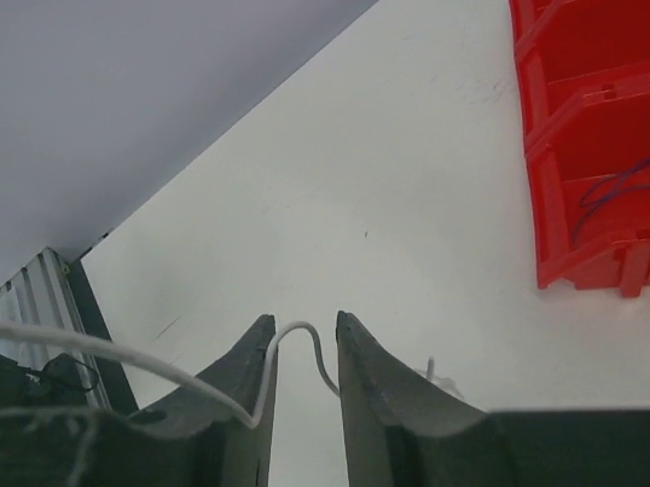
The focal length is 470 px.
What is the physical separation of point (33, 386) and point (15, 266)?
0.304m

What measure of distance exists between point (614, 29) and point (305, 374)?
0.387 metres

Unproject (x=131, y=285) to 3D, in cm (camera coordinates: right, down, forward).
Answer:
(-22.6, 4.9, 53.9)

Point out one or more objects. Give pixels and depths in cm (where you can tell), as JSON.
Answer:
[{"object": "red compartment bin", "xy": [599, 106], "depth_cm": 33.0}, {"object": "white table", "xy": [406, 190], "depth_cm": 45.6}, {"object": "white cable", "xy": [105, 351]}]

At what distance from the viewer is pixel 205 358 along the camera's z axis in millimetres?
437

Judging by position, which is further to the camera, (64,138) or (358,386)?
(64,138)

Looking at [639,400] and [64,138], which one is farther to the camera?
[64,138]

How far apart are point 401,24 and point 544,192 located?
36.1cm

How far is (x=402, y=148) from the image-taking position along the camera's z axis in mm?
490

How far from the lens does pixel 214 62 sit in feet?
2.152

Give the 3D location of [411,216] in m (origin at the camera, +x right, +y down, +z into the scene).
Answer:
(0.079, -0.024, 0.436)

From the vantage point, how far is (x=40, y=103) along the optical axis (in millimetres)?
561

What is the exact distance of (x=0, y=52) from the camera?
0.515 meters

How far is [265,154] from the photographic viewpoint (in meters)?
0.576

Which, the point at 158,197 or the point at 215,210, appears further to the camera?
the point at 158,197

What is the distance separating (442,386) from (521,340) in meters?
0.065

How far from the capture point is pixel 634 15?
1.302 feet

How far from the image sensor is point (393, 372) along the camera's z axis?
0.095m
